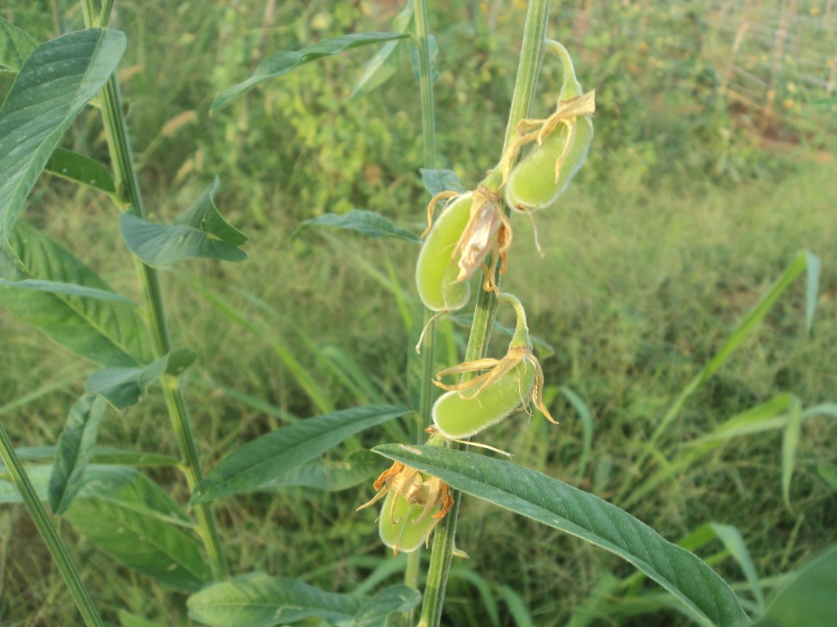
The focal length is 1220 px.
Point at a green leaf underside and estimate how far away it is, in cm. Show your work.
Position in the image: (584, 525)
Edges: (376, 447), (747, 618)
Size in the image = √((747 - 376)² + (618 - 447)²) = 409 px
Physical size ≈ 9.9 cm
Depth = focal length × physical size / size in the image = 1220 × 9.9 / 409 = 29.5 cm
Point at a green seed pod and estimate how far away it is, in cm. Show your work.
Position in the image: (441, 259)
Edges: (436, 311), (454, 200)
Size in the image = √((454 - 436)² + (311 - 200)²) = 112 px
Physical size ≈ 2.9 cm
Depth = focal length × physical size / size in the image = 1220 × 2.9 / 112 = 31.6 cm
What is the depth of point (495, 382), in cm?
31.4
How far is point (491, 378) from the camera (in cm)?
31.3
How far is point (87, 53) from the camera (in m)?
0.335
